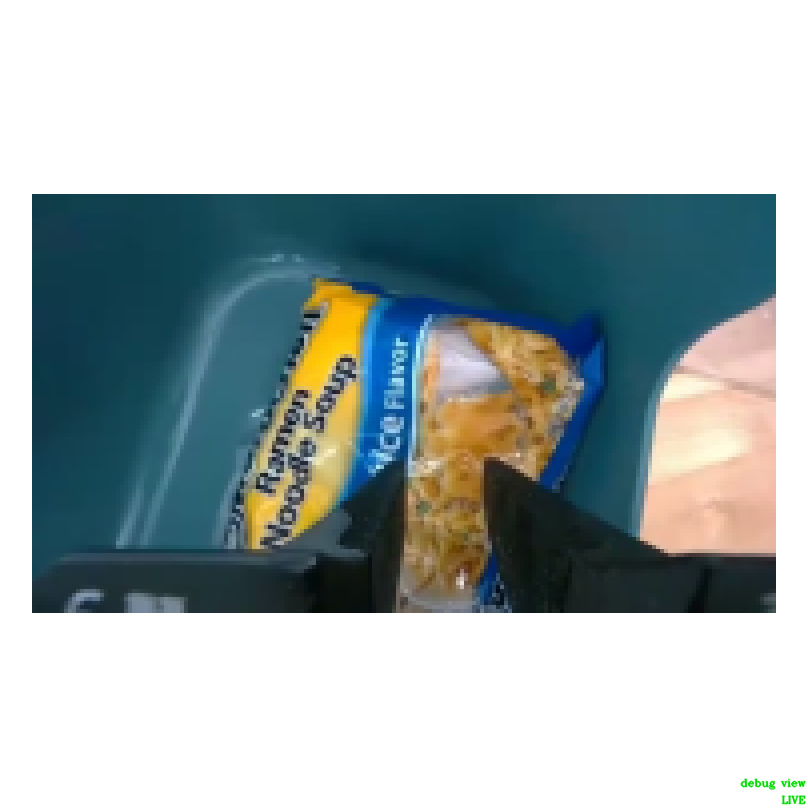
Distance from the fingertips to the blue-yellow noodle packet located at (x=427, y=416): 32 millimetres.
